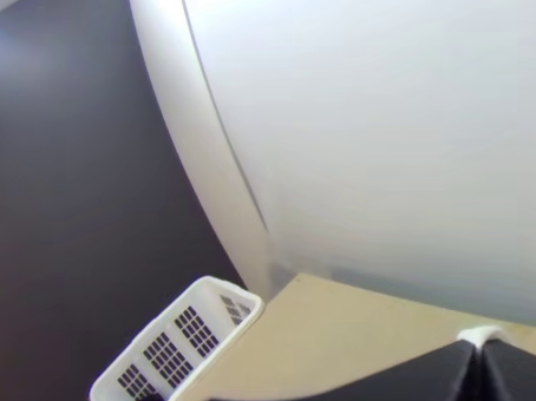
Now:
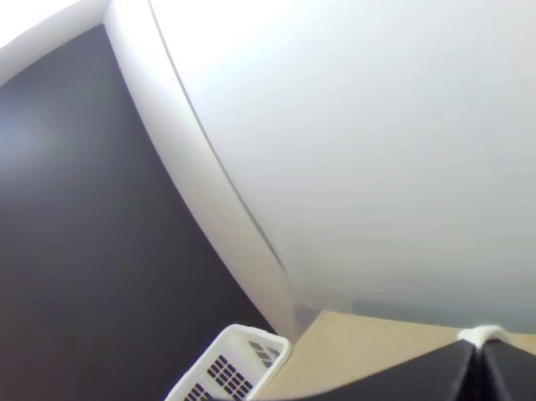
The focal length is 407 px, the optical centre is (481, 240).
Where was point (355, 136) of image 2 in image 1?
[360, 93]
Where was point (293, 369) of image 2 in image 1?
[263, 330]
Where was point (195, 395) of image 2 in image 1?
[159, 344]
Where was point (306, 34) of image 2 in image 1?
out of view
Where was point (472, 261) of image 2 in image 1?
[462, 239]
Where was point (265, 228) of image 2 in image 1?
[250, 178]
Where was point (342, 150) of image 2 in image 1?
[344, 107]
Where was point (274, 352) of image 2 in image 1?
[245, 309]
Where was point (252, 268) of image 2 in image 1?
[231, 218]
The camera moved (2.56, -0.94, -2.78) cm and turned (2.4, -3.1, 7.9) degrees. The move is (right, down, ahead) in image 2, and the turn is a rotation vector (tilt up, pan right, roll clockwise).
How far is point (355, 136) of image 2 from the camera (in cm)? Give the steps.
Same point in image 1: (360, 93)
Lens distortion: too large to triangulate
Depth ~ 75.9 cm
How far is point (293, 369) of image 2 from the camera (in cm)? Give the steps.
Same point in image 1: (263, 330)
Lens distortion: too large to triangulate
Depth ~ 82.2 cm
